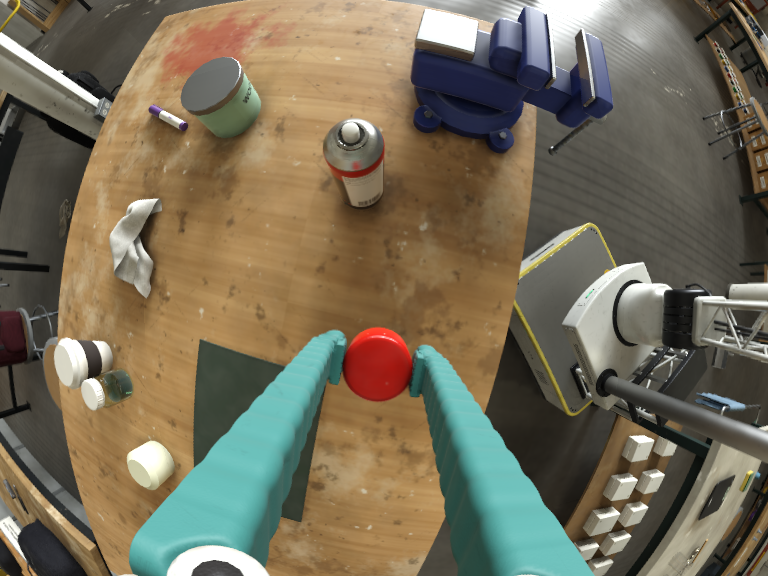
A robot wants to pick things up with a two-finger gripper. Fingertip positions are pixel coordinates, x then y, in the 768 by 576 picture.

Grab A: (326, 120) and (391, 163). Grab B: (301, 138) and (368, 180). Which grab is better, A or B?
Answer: A

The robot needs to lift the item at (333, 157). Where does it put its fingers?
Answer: [[313, 156], [393, 140]]

